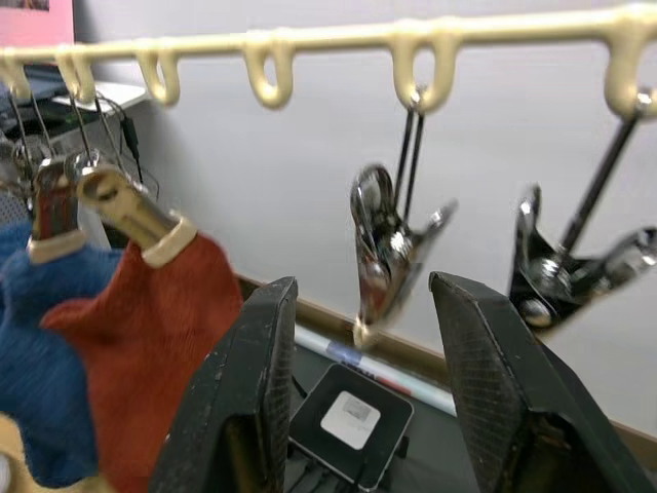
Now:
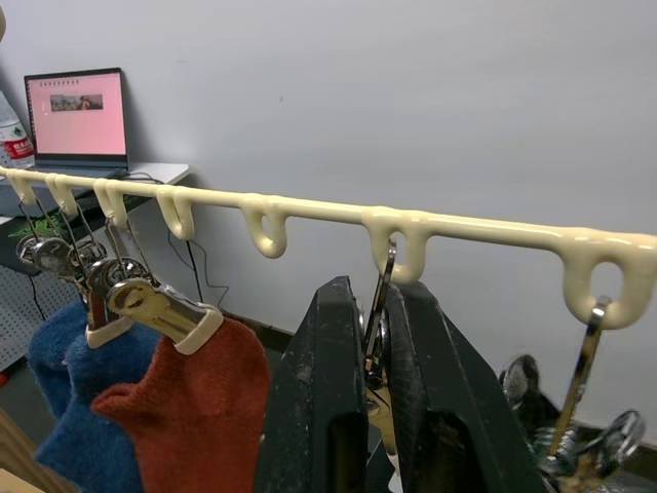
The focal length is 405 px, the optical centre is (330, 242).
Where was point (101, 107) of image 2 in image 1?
[46, 8]
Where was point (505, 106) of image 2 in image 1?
[476, 62]
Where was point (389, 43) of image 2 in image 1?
out of view
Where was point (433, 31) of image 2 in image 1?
out of view
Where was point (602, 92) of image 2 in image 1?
[569, 59]
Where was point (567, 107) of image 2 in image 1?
[534, 70]
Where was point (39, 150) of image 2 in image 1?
out of view
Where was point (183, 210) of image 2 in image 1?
moved
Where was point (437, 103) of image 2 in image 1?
hidden
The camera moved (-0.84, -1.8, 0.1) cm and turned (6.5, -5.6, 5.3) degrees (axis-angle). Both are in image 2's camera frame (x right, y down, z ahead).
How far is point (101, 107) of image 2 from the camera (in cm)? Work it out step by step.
In image 1: (46, 8)
Lens distortion: small
Without the rotation = (46, 8) rotated by (-6.5, 5.6, -5.3) degrees = (98, 99)
Shift in y = 99 - 107 = -8 px, too small to triangulate
Estimated depth ≈ 94.3 cm
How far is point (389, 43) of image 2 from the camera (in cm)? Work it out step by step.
In image 1: out of view, so can't triangulate
Estimated depth ≈ 61.6 cm
